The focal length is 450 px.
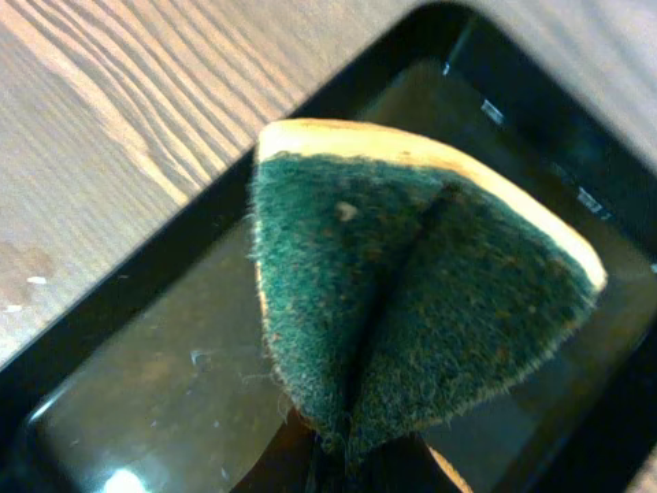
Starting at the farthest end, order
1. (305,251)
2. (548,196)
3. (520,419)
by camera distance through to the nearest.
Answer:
(548,196) → (520,419) → (305,251)

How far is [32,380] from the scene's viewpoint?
0.540 feet

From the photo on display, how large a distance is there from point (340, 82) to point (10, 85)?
6.03 inches

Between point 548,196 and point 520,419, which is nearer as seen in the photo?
point 520,419

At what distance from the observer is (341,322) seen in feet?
0.242

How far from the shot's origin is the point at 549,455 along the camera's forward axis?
0.192m

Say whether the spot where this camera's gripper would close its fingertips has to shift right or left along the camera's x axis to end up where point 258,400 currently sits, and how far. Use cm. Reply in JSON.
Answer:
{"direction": "left", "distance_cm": 3.2}

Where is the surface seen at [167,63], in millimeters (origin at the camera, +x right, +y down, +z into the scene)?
(-78, -88, 217)

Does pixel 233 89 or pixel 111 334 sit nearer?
pixel 111 334

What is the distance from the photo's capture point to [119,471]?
0.178m

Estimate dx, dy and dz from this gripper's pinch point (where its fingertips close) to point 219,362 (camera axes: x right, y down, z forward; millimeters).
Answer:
(-49, 15, 94)

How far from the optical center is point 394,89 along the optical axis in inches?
8.72

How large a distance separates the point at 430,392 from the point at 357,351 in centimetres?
1.4

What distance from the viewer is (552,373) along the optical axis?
0.655 ft

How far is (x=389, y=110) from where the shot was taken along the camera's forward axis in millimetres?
219

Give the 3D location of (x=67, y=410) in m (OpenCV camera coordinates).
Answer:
(-0.105, 0.066, 0.181)

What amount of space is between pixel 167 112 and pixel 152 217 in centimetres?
5.1

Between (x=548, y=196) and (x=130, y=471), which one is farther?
(x=548, y=196)

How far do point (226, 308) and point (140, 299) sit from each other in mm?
35

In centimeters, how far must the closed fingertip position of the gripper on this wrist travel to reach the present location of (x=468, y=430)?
12.3

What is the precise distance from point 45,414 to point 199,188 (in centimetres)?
11.1

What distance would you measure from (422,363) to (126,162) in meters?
0.182

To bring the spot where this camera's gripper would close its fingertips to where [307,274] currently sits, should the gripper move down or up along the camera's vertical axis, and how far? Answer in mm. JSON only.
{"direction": "up", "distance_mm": 29}

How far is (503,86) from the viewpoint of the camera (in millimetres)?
211

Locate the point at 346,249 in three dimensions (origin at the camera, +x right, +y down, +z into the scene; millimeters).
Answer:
(3, 1, 71)

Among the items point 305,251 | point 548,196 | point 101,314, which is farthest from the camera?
point 548,196

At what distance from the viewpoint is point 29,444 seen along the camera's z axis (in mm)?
177
